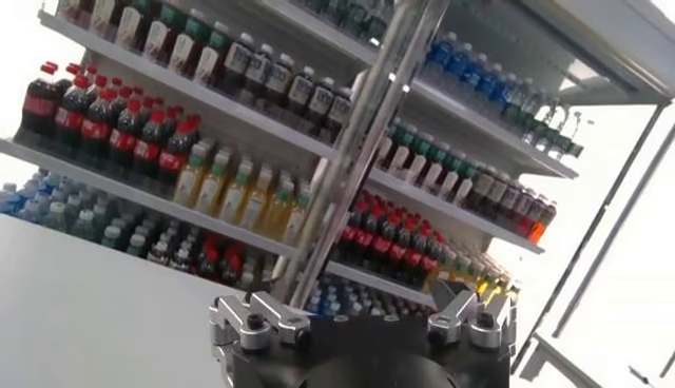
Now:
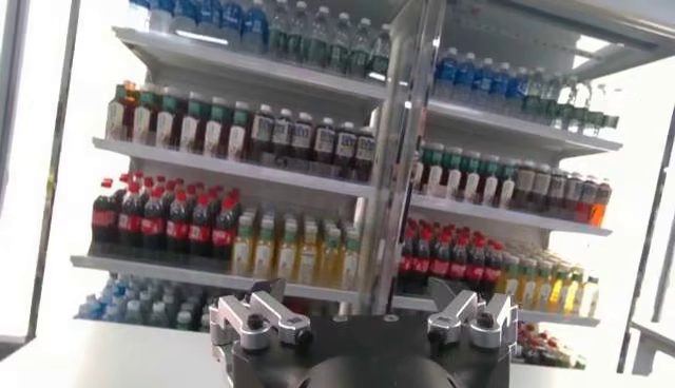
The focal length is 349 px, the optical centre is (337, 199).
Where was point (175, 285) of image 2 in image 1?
[111, 197]
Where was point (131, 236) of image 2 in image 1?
[68, 134]
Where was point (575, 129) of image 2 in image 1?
[542, 148]
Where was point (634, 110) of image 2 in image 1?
[598, 145]
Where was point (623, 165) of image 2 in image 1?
[573, 193]
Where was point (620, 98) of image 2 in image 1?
[590, 130]
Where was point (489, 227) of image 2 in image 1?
[438, 219]
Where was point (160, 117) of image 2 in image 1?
[126, 12]
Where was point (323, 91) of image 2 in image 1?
[313, 38]
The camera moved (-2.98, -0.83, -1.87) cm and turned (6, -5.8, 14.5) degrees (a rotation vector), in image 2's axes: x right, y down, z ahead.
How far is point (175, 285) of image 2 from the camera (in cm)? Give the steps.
In image 1: (111, 197)
Lens distortion: small
Without the rotation = (111, 197) rotated by (-6, 5.8, -14.5) degrees = (166, 282)
Disparity in x = 166 - 175 = -9 px, too small to triangulate
Depth by eye ≈ 128.0 cm
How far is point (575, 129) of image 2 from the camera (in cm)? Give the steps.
In image 1: (542, 148)
Lens distortion: small
Without the rotation = (542, 148) rotated by (-6, 5.8, -14.5) degrees = (572, 126)
Disparity in x = 572 - 575 = -3 px, too small to triangulate
Depth by eye ≈ 138.3 cm
